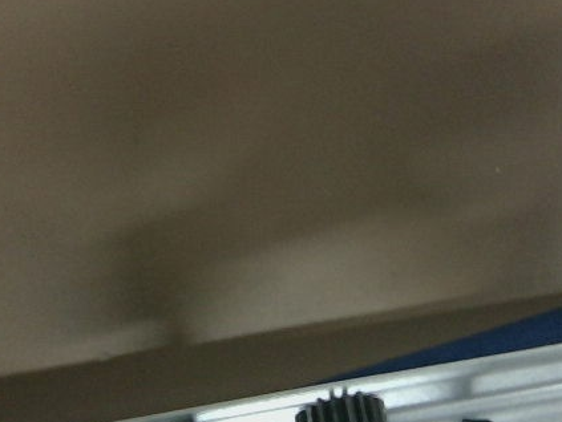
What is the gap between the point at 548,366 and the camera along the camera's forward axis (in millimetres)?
153

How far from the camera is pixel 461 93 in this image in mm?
143

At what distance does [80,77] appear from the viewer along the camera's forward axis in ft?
0.463

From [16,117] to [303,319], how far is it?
0.082 m

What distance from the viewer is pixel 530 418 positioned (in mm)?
156

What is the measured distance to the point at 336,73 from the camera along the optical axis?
142 mm

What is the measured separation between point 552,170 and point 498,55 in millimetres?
30

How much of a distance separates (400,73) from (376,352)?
6.8 centimetres

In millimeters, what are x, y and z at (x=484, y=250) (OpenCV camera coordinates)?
(49, 10, 150)

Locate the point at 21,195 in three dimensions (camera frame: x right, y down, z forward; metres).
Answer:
(-0.061, -0.004, 0.145)

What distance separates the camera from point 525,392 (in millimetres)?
155

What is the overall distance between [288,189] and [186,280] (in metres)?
0.033

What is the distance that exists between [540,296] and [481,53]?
6.1 cm

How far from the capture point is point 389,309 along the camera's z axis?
0.152 meters

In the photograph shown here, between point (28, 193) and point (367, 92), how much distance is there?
82mm

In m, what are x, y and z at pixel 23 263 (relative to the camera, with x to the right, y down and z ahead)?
(-0.062, 0.013, 0.148)

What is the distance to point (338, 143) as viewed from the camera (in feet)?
0.475

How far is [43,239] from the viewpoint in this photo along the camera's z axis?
147 mm
